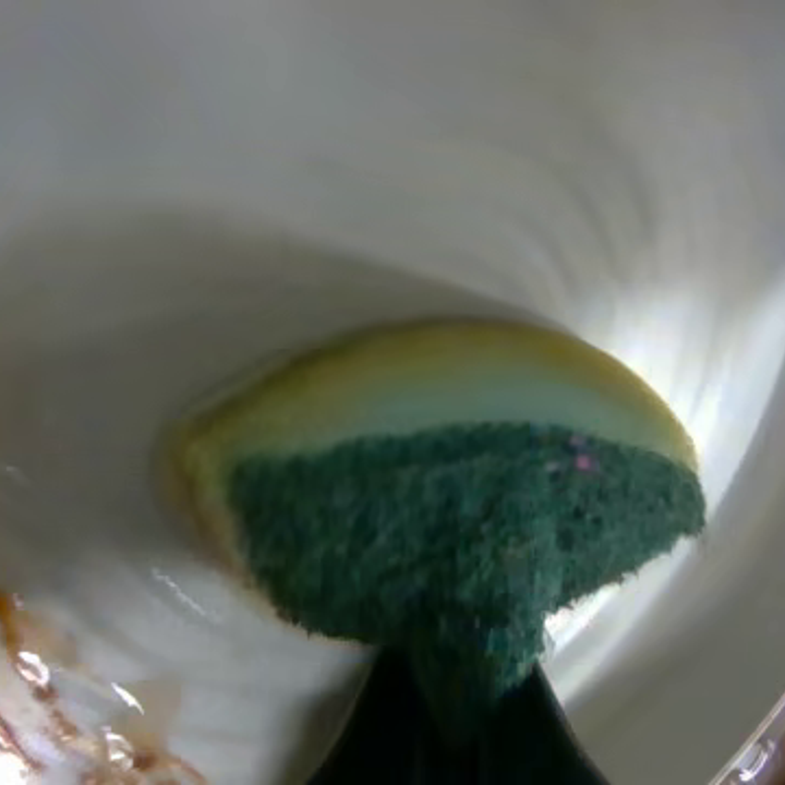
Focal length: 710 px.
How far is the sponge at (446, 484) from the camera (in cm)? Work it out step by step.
Actual size ≈ 4.0 cm
Endpoints: (327, 346), (553, 609)
Apparent size = √((553 − 327)² + (609 − 346)²) = 347 px
Depth = focal length × actual size / apparent size = 710 × 4.0 / 347 = 8.2 cm
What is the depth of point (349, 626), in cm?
7.6
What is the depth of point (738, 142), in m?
0.104
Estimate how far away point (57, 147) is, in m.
0.063
